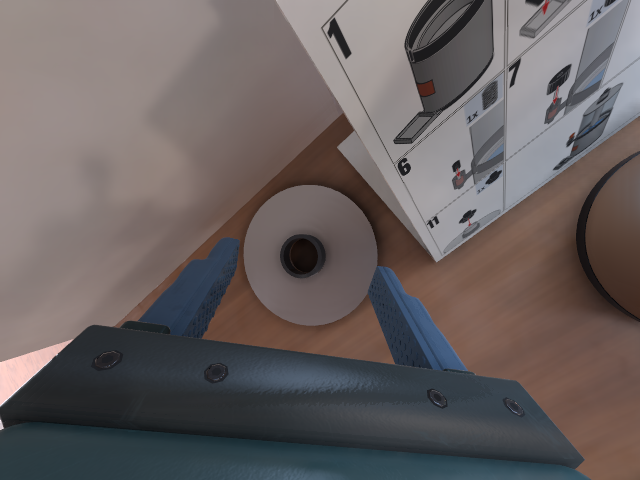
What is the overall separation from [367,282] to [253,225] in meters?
0.176

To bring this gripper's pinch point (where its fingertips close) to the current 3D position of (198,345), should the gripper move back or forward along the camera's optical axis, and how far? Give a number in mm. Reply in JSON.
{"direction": "back", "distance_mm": 94}

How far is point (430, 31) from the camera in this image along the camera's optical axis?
0.116 meters

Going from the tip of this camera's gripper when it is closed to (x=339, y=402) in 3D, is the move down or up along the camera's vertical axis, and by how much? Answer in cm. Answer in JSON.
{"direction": "down", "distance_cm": 1.8}

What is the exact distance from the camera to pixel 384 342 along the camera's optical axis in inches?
12.79

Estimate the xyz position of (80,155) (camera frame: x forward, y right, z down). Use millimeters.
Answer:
(336, -317, -112)

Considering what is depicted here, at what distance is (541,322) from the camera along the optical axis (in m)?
0.279

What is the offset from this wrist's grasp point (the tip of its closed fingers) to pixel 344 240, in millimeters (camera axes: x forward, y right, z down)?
(174, 39, -16)

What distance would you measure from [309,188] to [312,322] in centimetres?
17.8

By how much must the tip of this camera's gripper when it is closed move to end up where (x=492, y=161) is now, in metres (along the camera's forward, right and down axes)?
(0.054, 0.147, -0.080)

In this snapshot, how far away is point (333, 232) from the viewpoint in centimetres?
33.0

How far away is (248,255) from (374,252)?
0.579 feet

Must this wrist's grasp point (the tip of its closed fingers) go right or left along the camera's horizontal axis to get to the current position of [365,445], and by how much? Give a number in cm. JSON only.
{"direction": "right", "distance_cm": 1.6}

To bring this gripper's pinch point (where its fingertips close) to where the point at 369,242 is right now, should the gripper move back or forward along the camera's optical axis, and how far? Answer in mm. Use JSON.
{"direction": "forward", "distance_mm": 166}

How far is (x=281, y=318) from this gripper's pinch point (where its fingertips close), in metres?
0.237

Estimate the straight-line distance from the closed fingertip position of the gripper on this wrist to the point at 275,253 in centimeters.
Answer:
20.8

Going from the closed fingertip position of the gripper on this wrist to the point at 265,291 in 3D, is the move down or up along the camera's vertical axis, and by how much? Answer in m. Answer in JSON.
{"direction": "down", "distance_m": 0.056}

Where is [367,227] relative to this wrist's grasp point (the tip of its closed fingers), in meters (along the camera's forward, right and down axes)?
(0.166, 0.067, -0.032)

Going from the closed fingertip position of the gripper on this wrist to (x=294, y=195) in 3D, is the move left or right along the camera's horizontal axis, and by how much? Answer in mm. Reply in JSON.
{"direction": "left", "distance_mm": 27}

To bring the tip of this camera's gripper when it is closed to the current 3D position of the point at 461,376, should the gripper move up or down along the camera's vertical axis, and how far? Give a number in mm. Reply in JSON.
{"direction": "down", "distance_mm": 20}
